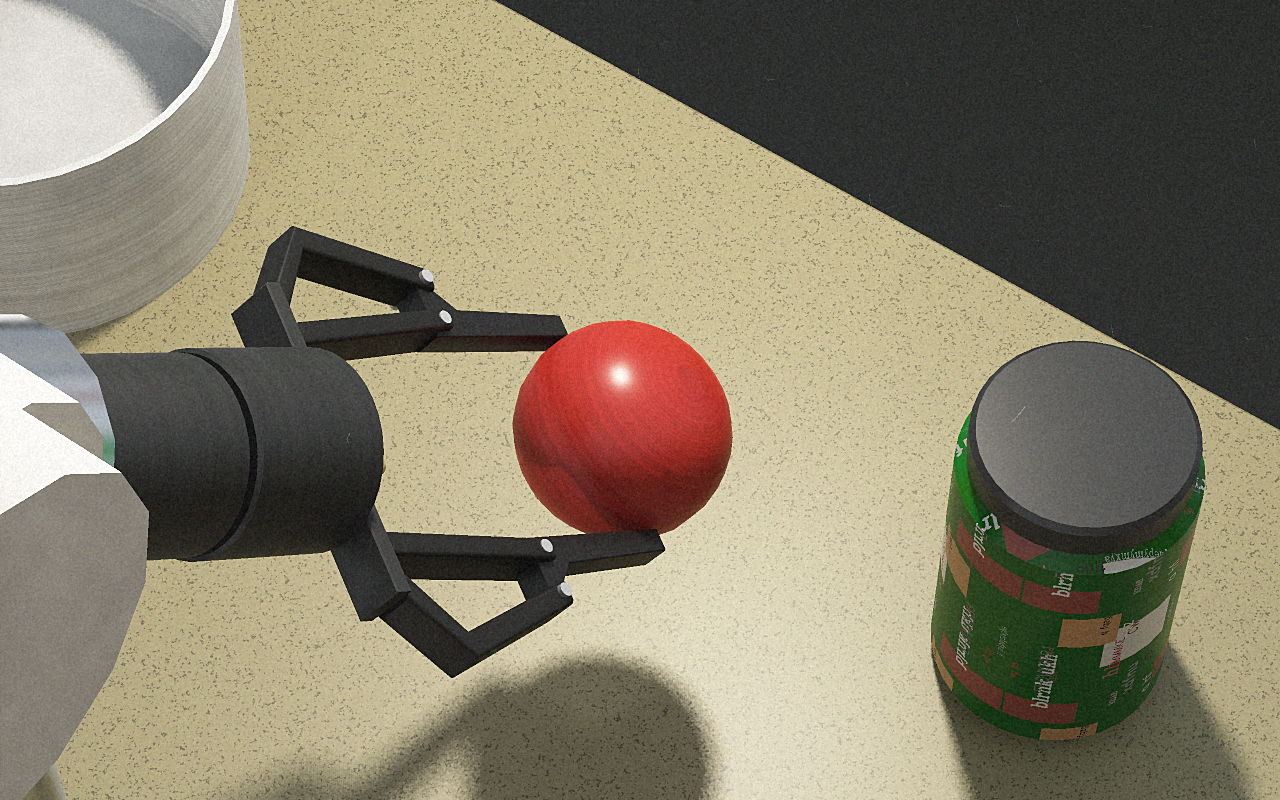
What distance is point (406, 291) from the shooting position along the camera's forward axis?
1.158 metres

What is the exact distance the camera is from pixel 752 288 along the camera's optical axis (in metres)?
1.367

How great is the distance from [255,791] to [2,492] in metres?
0.521

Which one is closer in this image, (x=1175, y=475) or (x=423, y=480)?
(x=1175, y=475)

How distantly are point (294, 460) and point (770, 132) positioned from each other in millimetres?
1337

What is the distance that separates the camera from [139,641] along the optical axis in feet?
4.210

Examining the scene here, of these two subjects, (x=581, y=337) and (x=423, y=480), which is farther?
(x=423, y=480)

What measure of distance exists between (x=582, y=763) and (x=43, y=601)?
502 mm

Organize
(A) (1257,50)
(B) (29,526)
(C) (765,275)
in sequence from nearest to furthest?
(B) (29,526), (C) (765,275), (A) (1257,50)

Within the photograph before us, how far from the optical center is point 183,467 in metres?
1.013

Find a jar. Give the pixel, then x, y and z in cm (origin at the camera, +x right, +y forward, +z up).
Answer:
(1066, 539), at (13.2, 115.7, -4.3)

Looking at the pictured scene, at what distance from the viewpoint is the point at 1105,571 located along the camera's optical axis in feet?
3.829

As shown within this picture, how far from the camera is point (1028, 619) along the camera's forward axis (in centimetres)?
119.6

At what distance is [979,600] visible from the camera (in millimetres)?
1207

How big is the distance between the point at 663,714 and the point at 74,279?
0.866ft

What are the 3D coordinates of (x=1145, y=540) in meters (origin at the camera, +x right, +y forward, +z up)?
(0.158, 1.164, -0.044)

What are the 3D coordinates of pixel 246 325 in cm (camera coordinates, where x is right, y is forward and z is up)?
(-11.7, 110.8, 2.2)

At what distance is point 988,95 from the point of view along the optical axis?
2.372m
